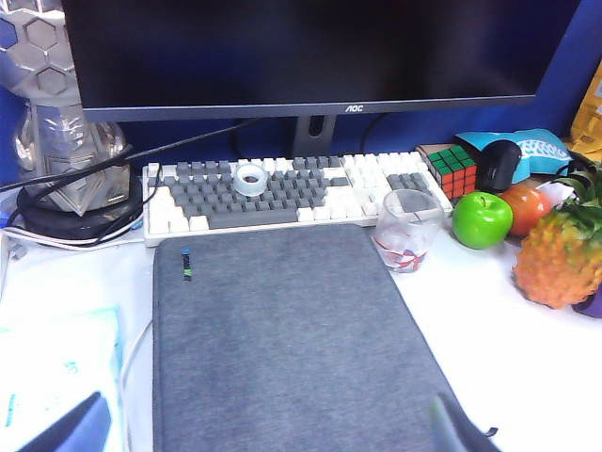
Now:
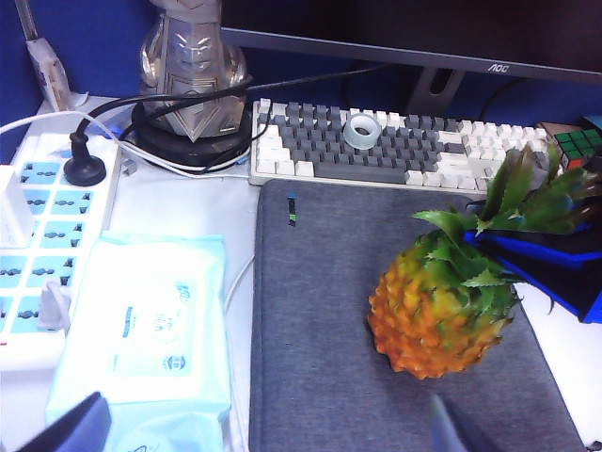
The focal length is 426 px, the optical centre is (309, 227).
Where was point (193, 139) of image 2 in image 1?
[80, 214]
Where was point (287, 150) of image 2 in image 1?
[179, 208]
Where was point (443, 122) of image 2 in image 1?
[327, 160]
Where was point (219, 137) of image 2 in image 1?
[108, 206]
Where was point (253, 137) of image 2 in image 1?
[144, 200]
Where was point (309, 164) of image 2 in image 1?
[203, 218]
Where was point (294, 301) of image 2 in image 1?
[193, 354]
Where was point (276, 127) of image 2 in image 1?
[166, 188]
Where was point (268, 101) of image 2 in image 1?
[156, 164]
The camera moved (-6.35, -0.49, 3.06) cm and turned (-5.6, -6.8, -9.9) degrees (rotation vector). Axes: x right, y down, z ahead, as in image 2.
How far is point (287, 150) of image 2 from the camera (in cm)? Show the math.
In image 1: (179, 208)
Lens distortion: small
Corrected for the turn = (179, 208) rotated by (5.6, 6.8, 9.9) degrees = (240, 150)
Shift in x = 240 - 287 = -47 px
Pixels from centre = 240 - 309 = -69 px
Depth = (focal length * move right - pixels from centre * move ahead) / shift = (426 * (-6.35) - (-69) * 3.06) / (-47) = (-2705.1 - (-211.14)) / (-47) = -2493.96 / (-47) = 53.1 cm
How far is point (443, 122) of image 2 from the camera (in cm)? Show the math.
In image 1: (327, 160)
Lens distortion: small
Corrected for the turn = (327, 160) rotated by (5.6, 6.8, 9.9) degrees = (394, 124)
Shift in x = 394 - 443 = -49 px
Pixels from centre = 394 - 309 = 85 px
Depth = (focal length * move right - pixels from centre * move ahead) / shift = (426 * (-6.35) - 85 * 3.06) / (-49) = (-2705.1 - 260.1) / (-49) = -2965.2 / (-49) = 60.5 cm
